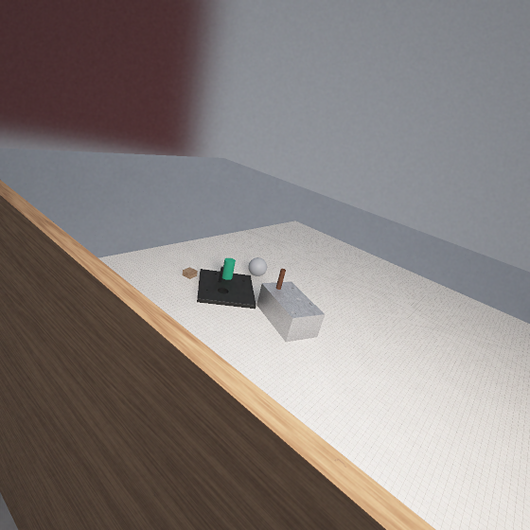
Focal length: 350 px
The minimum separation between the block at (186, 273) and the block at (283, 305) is 21.1 cm.
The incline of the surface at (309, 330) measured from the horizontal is 90 deg.
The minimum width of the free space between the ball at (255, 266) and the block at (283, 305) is 13.4 cm.
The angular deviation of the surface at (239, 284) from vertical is 90 deg.
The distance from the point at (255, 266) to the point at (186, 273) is 21.1 cm.
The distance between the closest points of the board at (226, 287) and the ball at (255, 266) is 1.1 cm.
